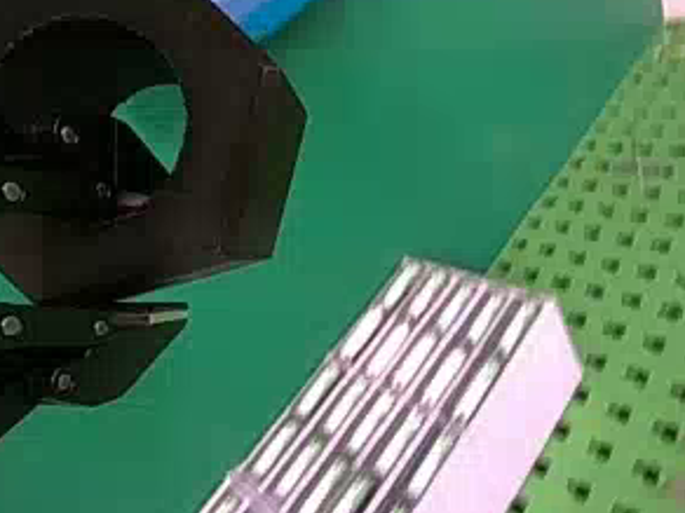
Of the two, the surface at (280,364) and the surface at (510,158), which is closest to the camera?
the surface at (280,364)
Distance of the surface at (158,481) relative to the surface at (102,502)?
5.1 cm
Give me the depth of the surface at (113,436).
49.6 cm
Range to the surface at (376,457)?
48.6 cm
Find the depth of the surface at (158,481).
52.8 cm
